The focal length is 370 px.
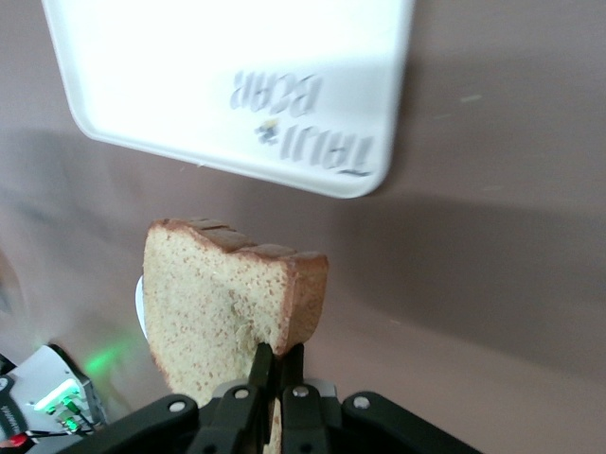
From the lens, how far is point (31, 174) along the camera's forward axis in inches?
22.29

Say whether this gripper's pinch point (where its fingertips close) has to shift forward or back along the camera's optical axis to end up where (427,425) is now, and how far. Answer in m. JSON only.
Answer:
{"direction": "back", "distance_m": 0.065}

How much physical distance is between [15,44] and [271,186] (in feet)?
1.311

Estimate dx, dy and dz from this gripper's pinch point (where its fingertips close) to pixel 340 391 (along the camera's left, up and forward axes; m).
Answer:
(-0.048, -0.112, 0.222)

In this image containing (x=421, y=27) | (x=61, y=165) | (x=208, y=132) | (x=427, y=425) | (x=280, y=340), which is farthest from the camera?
(x=61, y=165)

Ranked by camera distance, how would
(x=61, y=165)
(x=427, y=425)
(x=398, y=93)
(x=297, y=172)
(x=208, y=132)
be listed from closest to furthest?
(x=427, y=425) < (x=398, y=93) < (x=297, y=172) < (x=208, y=132) < (x=61, y=165)

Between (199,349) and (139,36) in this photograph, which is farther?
(139,36)

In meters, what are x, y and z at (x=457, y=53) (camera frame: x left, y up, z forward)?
(-0.092, 0.106, 0.220)

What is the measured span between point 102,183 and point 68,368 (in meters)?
0.555

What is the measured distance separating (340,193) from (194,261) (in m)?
0.148

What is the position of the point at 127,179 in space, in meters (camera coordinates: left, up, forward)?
(0.214, 0.059, 0.439)

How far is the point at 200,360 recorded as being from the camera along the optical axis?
0.187 m

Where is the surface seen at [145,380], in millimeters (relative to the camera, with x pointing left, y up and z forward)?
(280, -267, 637)

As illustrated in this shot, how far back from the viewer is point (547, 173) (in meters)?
0.219

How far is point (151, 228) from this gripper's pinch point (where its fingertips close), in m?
0.101

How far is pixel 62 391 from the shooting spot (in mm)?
797

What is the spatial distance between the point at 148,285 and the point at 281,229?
153 mm

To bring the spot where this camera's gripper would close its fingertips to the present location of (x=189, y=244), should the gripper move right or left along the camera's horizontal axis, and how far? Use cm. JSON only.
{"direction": "left", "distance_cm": 4.5}

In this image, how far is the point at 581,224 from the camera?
22.0 cm

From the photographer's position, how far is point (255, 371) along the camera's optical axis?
0.439ft

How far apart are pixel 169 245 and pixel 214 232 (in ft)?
0.086

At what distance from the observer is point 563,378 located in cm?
26.1

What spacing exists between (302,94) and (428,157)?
0.346ft

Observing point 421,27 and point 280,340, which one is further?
point 421,27

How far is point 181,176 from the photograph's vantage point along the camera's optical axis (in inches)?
15.23

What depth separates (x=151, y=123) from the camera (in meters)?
0.377

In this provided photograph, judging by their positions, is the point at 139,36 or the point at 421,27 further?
the point at 139,36
